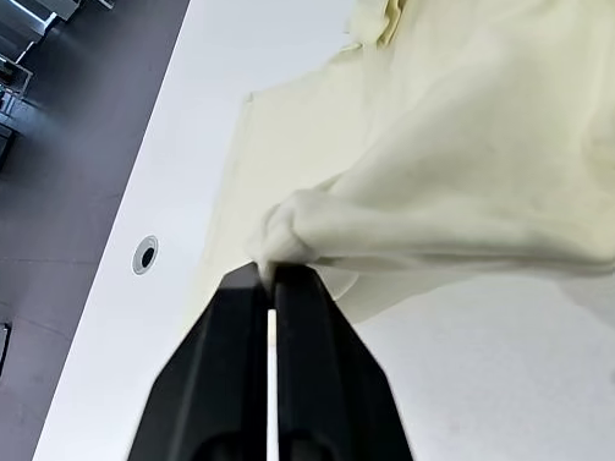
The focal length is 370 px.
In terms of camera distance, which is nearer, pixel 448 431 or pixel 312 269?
pixel 312 269

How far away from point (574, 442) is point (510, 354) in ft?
0.17

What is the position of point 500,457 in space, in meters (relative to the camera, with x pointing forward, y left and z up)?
(0.209, -0.112, -0.132)

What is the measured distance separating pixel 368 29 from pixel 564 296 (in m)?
0.29

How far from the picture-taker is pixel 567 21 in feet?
0.64

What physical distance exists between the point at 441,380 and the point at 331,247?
19.9 centimetres

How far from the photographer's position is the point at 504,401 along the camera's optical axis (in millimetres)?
220

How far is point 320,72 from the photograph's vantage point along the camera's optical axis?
424mm

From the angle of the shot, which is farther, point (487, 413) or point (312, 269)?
point (487, 413)

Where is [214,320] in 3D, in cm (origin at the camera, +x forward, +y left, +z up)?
(6.9, 1.8, -1.7)

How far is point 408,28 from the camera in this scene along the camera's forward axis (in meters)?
0.34

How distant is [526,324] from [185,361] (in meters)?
0.23

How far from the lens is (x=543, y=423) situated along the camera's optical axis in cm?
20.6

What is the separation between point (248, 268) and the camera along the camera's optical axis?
8.3 centimetres

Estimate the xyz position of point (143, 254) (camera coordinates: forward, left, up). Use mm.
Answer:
(545, 246, -37)

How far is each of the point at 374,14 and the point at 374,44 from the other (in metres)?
0.03

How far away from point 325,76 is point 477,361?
1.035 feet

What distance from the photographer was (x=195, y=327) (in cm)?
6.9

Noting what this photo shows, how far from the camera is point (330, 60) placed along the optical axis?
0.42 meters

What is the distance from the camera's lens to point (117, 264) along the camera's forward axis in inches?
23.10
